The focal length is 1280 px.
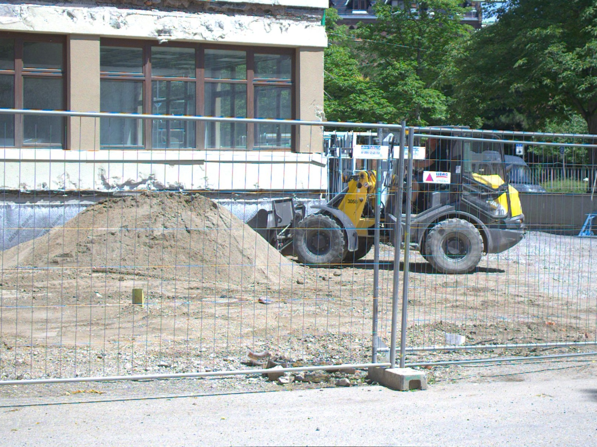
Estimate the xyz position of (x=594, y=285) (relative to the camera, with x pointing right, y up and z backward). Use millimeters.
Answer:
(4558, -956, -19629)

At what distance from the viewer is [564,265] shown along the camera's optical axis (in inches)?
928

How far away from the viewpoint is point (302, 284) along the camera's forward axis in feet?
62.4

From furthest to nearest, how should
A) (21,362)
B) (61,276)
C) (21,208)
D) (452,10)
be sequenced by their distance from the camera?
(452,10) → (21,208) → (61,276) → (21,362)

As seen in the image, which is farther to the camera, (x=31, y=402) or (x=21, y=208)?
(x=21, y=208)

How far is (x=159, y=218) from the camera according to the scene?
19573mm

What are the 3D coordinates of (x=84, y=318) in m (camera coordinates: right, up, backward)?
(-2.33, -1.03, -14.01)

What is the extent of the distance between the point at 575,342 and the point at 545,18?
30.5m

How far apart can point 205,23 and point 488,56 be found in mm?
14101

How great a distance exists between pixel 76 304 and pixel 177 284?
2.92 m

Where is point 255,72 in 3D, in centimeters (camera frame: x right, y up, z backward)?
(-104, 359, -3059)

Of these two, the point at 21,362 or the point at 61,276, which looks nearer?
the point at 21,362

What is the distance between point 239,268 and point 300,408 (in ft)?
32.8

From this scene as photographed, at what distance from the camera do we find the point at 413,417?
28.4 ft

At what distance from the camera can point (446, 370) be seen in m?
10.0

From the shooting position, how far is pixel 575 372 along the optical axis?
1069cm

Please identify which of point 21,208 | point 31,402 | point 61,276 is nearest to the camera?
point 31,402

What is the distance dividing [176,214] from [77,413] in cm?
1110

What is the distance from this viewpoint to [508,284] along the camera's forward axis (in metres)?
19.9

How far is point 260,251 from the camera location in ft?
63.4

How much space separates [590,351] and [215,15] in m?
19.9

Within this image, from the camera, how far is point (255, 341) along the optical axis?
12693mm

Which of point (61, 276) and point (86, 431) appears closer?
point (86, 431)
